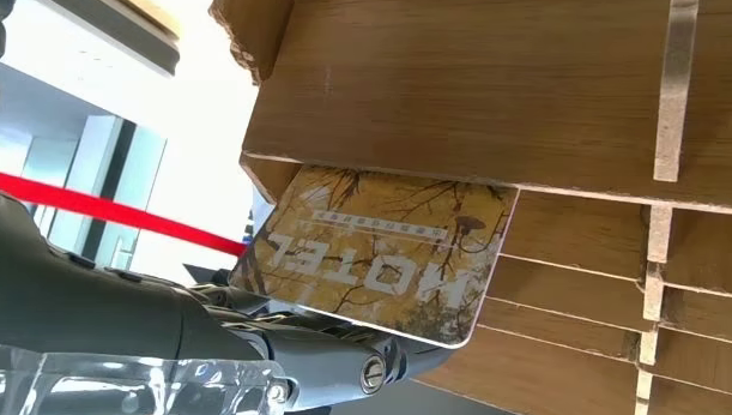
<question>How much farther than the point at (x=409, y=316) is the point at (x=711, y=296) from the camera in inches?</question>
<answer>1.3</answer>
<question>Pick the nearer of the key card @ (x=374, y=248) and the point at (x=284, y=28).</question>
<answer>key card @ (x=374, y=248)</answer>
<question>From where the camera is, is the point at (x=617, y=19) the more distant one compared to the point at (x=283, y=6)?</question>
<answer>No</answer>
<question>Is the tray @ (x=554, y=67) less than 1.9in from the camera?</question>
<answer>No</answer>
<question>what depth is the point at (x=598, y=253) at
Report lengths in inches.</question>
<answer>5.0</answer>
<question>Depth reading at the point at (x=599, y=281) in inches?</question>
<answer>5.7</answer>
